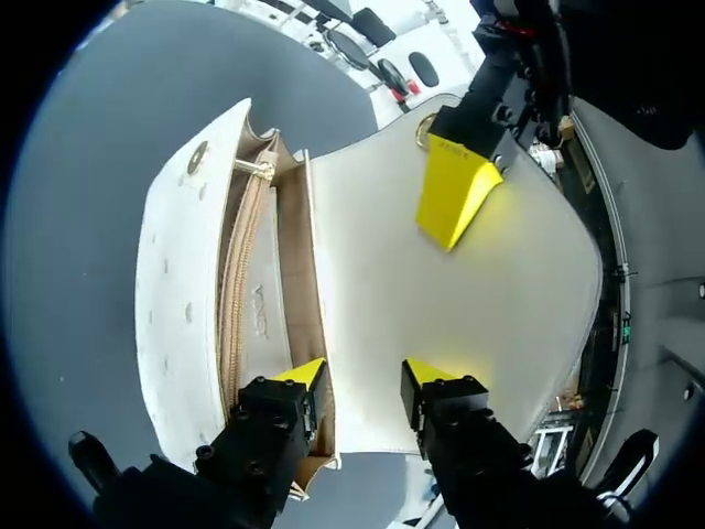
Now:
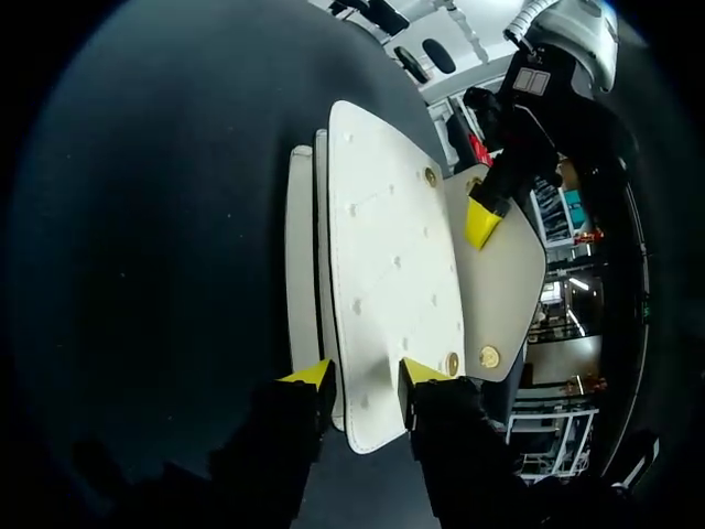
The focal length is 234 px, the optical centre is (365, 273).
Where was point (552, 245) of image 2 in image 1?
hidden
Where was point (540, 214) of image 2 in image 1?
hidden
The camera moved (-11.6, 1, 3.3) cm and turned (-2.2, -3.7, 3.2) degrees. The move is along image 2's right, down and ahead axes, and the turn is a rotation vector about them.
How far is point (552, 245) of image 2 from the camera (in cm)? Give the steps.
In image 1: hidden, so can't triangulate
Depth by eye: about 183.8 cm
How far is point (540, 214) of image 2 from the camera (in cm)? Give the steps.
In image 1: hidden, so can't triangulate
Depth by eye: about 194.6 cm
